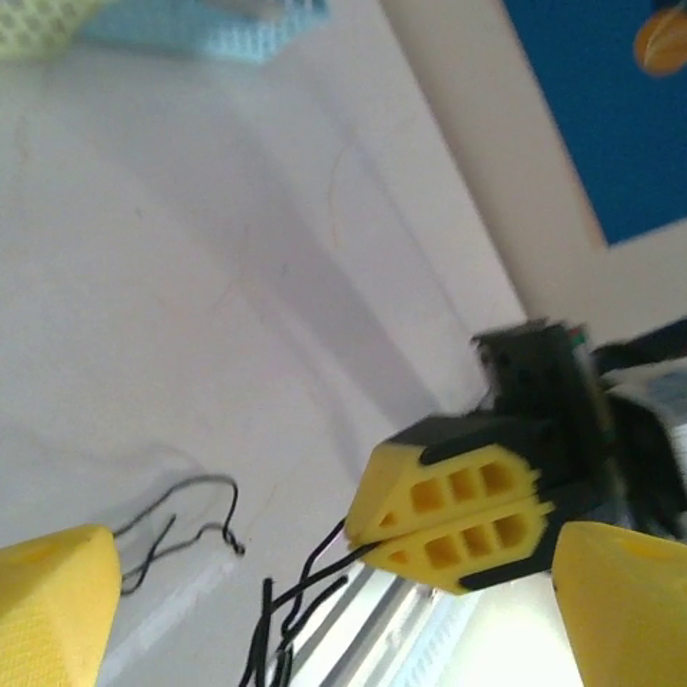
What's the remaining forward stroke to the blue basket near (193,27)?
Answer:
39.9 cm
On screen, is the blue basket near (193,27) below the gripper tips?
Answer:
no
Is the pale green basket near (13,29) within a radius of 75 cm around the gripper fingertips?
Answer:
yes
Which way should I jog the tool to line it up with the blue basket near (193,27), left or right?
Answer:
left
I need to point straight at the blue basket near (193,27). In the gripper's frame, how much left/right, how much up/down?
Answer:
10.2 cm to the left, then 10.3 cm up
